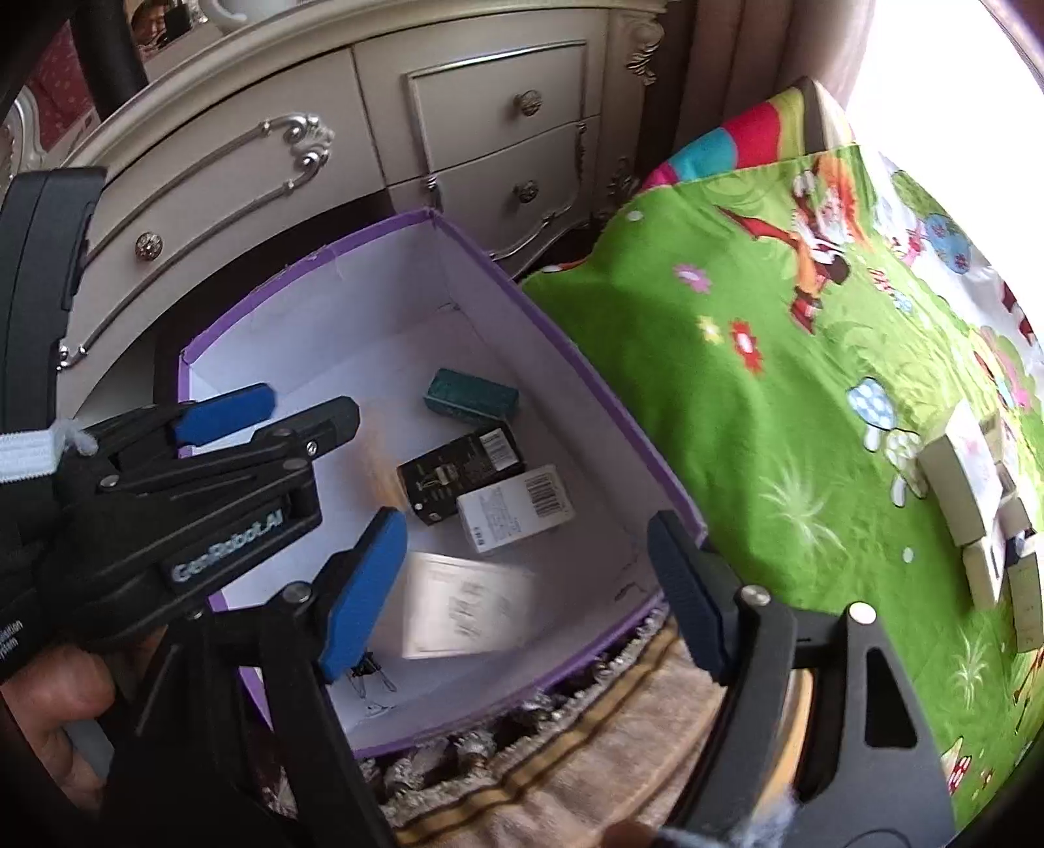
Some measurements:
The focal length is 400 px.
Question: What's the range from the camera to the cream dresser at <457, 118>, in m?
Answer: about 0.29 m

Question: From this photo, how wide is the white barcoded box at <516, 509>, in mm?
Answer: about 40 mm

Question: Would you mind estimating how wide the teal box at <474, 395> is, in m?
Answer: about 0.04 m

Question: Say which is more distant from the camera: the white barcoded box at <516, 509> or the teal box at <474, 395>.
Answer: the teal box

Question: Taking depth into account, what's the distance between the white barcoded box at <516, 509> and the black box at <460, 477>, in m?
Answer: about 0.04 m

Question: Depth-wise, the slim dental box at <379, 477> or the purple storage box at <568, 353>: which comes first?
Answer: the purple storage box

